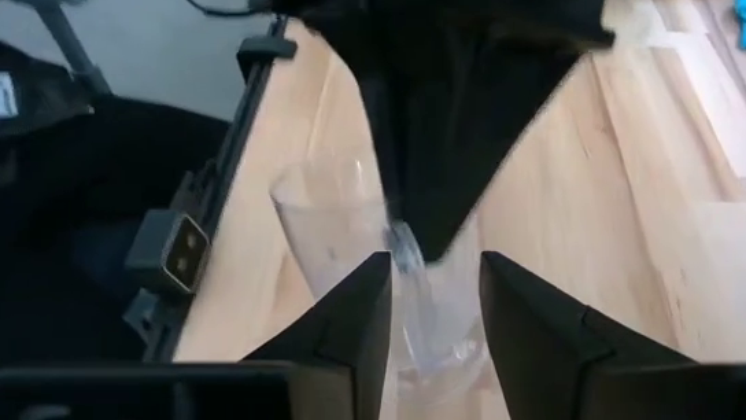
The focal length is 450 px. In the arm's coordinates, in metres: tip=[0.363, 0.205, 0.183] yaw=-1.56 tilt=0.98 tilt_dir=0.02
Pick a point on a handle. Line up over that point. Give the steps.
Handle: pixel (410, 265)
Spot straight below the gripper: (420, 411)
Gap right in the image ~ -0.007 m
Gap up in the image ~ 0.009 m
Image right, in the arm's axes = (cos(yaw), sin(yaw)) = (cos(-1.56), sin(-1.56)) = (0.011, -1.000)
Image up, in the arm's axes = (-sin(yaw), cos(yaw)) = (1.000, 0.011)
Move = gap right * image right + gap up * image up = -0.007 * (0.011, -1.000) + 0.009 * (1.000, 0.011) = (0.009, 0.007) m
New position = tip + move = (0.363, 0.205) + (0.009, 0.007) = (0.372, 0.212) m
Length of the move = sqrt(0.009**2 + 0.007**2) = 0.011 m
Lined up before the move (within 0.02 m)? 0.011 < 0.02, so yes
